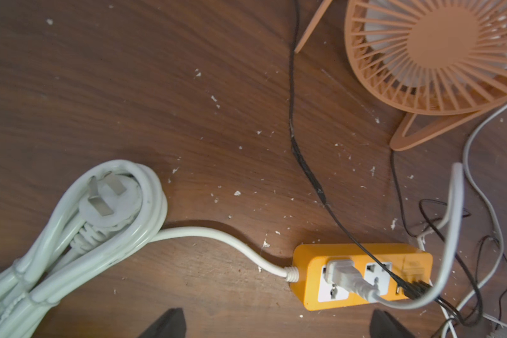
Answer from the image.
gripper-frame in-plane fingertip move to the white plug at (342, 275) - right by 5.7 centimeters, down by 5.7 centimeters
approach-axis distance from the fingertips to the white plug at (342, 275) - 6.6 centimeters
